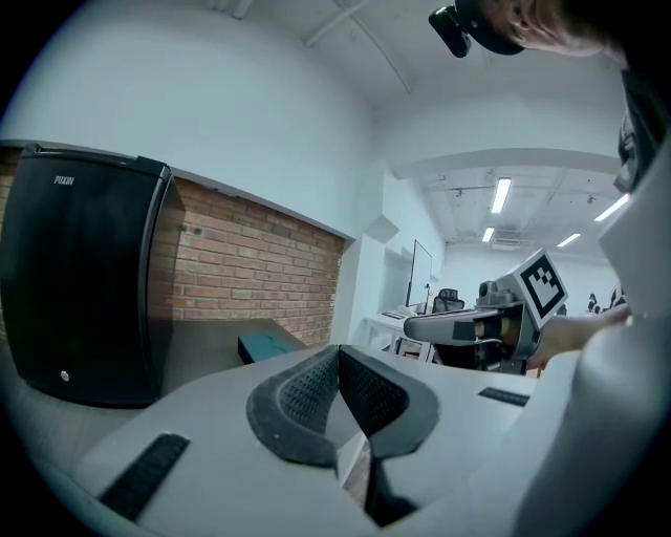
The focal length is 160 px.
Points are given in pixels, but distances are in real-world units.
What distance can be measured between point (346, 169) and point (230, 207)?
0.93m

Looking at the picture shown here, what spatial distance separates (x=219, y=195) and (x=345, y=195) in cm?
87.5

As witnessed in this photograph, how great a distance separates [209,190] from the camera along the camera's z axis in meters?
0.63

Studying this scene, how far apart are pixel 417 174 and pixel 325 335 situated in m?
1.74

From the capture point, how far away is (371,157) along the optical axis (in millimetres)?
1450

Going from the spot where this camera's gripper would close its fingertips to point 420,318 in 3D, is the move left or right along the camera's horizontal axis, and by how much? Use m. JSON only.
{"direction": "right", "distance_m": 0.089}

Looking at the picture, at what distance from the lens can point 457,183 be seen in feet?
8.15

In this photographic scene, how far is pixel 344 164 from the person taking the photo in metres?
1.16

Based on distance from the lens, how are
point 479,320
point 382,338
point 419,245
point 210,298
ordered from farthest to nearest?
point 419,245, point 382,338, point 210,298, point 479,320

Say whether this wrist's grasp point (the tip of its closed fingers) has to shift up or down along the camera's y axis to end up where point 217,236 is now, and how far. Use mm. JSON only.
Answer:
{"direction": "up", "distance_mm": 214}

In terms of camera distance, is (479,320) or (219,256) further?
(219,256)

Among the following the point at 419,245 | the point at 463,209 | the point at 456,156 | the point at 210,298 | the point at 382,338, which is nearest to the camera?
the point at 210,298

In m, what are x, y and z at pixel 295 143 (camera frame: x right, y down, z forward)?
(-0.257, -0.776, 0.819)

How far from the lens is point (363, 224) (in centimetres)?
129.0

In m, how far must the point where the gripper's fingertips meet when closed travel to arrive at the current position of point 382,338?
2.17

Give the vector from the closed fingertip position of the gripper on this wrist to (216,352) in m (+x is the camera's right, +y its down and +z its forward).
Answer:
(-0.438, 0.252, 0.339)

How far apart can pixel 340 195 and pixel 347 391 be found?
1.23 meters

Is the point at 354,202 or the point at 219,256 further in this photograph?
the point at 354,202

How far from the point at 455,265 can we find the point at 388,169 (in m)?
5.14

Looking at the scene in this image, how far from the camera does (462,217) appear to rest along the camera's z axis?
11.921ft

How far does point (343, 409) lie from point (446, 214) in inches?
191.50

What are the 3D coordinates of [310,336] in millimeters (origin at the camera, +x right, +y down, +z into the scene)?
(-203, 539, 1186)

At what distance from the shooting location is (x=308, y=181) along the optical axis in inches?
36.59

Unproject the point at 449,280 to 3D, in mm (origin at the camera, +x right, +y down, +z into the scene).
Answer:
(3938, 442, 4868)

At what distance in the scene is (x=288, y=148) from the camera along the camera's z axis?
2.605 feet

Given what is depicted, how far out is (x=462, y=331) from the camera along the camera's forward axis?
0.13 meters
